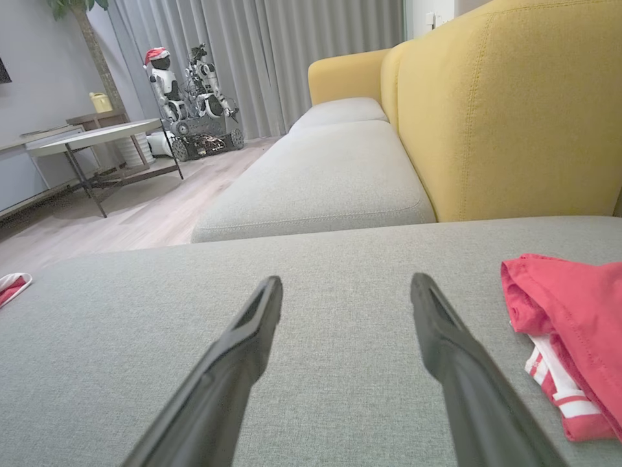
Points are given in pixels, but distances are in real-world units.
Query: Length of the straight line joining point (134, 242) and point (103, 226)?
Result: 461 mm or so.
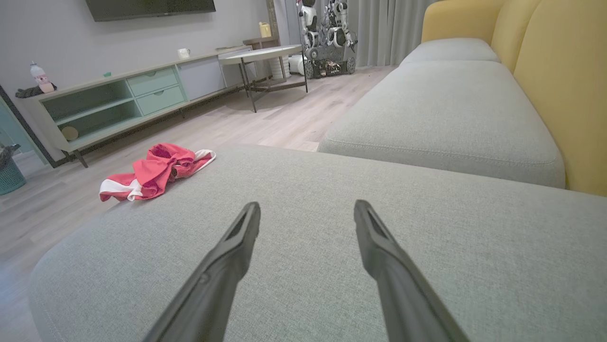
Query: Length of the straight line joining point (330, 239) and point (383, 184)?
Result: 142 mm or so.
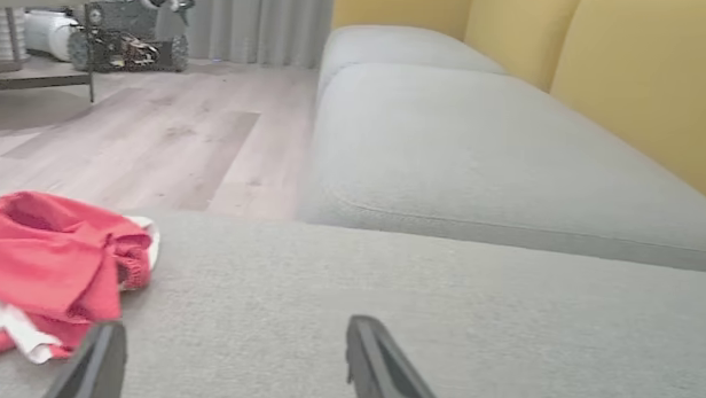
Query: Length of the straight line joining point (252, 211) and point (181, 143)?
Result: 650 mm or so.
